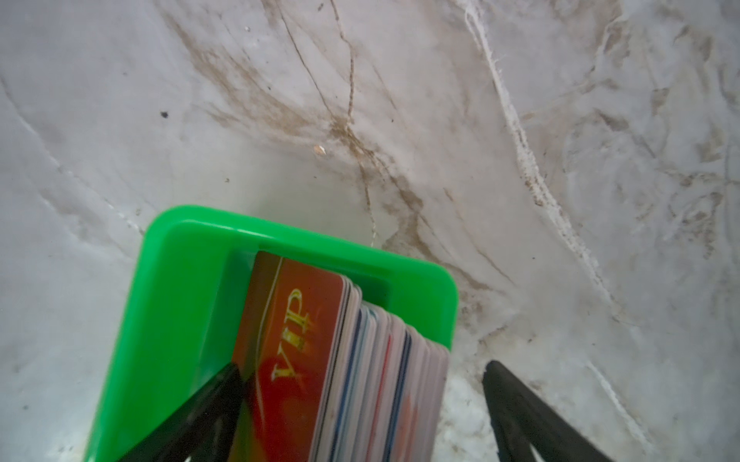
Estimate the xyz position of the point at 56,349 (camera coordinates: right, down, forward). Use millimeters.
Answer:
(-115, 42, 97)

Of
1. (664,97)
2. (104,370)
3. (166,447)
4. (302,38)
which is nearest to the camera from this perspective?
(166,447)

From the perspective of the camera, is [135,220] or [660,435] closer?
[135,220]

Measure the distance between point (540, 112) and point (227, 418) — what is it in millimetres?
198

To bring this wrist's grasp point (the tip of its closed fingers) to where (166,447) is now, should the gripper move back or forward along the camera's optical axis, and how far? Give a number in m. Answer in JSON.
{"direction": "back", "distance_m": 0.034}

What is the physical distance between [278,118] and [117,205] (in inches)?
2.83

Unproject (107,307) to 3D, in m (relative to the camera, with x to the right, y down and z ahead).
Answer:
(-0.100, 0.029, 0.101)

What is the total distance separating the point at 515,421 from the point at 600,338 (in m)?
0.12

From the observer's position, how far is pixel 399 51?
132 millimetres

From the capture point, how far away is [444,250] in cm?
13.2

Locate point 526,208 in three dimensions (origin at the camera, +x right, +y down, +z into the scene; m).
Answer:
(0.089, -0.011, 0.143)

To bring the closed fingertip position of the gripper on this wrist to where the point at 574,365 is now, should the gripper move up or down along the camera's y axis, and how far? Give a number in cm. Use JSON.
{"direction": "down", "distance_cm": 2.0}

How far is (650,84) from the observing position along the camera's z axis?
166mm

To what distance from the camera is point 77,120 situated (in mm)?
102

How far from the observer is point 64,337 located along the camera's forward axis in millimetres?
98

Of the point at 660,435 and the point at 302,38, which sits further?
the point at 660,435

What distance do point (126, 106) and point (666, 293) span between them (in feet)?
0.99

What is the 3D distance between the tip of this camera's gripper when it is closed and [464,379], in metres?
0.06

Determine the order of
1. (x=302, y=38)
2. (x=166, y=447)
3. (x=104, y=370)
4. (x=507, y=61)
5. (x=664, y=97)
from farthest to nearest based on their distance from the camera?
(x=664, y=97)
(x=507, y=61)
(x=302, y=38)
(x=104, y=370)
(x=166, y=447)

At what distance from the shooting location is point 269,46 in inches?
4.66

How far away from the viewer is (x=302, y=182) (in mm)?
119

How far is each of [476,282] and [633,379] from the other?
0.12 m

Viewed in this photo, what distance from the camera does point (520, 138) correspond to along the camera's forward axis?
14.4 centimetres

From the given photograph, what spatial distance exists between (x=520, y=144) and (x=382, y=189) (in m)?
0.08

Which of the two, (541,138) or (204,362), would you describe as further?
(541,138)

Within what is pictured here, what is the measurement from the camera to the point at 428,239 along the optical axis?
0.427 ft

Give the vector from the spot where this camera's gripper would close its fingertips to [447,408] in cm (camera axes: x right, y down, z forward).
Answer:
(4.0, 3.2, 3.3)
